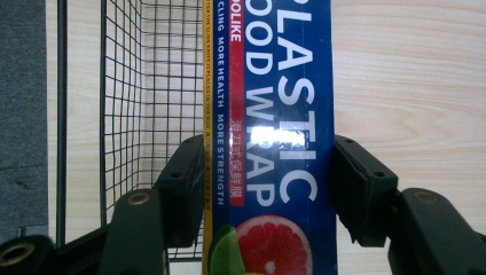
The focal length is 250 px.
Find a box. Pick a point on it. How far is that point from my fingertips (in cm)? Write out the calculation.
Where the fingertips would meet: at (264, 154), depth: about 11.4 cm
Box: at (271, 215), depth: about 8.6 cm
Forward = object depth - fingertip depth = 8.6 - 11.4 = -2.8 cm
Right of the fingertips: about 0.0 cm
Down from the fingertips: about 2.0 cm
Total distance = sqrt(forward^2 + right^2 + down^2) = sqrt((-2.8)^2 + 0.0^2 + 2.0^2) = 3.4 cm
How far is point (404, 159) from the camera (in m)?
0.264
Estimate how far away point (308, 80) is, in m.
0.093
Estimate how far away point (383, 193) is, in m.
0.072
